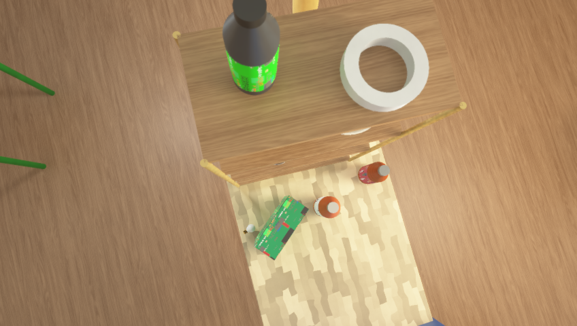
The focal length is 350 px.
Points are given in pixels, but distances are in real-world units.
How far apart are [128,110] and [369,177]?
136.6 centimetres

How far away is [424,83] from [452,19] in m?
1.872

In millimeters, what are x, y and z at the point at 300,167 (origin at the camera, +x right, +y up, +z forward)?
(37, -14, 1092)

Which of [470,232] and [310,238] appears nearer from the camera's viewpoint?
[310,238]

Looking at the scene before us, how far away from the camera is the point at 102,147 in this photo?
1.778 metres

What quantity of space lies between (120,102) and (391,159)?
4.803 ft

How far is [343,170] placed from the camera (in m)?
1.116

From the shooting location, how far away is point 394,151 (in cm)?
189.2

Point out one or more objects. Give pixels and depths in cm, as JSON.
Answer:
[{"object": "bottle", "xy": [252, 45], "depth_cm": 33.6}, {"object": "box", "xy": [280, 227], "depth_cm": 89.5}]

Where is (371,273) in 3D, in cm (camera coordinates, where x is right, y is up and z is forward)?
(25.8, -34.5, 108.5)

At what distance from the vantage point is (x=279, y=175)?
108.4 cm

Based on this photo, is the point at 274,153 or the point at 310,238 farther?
the point at 310,238

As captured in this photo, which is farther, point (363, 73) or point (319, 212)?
point (319, 212)

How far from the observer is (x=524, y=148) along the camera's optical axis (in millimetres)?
1950

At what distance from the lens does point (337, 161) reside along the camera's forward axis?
3.618 ft

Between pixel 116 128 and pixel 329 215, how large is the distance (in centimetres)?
133.8

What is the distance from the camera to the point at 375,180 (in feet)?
3.291

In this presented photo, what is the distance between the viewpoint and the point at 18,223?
1.707 metres
